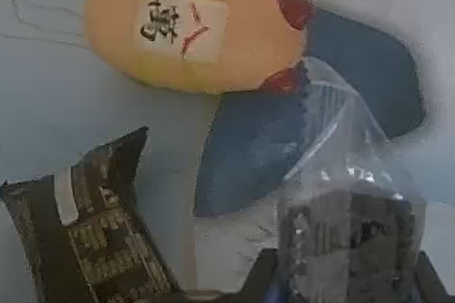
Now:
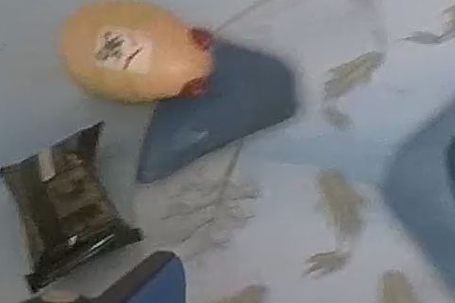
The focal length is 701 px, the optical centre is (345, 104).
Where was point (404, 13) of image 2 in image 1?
out of view
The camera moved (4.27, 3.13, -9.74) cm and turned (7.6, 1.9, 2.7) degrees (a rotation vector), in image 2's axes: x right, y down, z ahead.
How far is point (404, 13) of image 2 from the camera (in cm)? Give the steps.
Same point in image 1: out of view, so can't triangulate
Estimated depth: about 36.1 cm
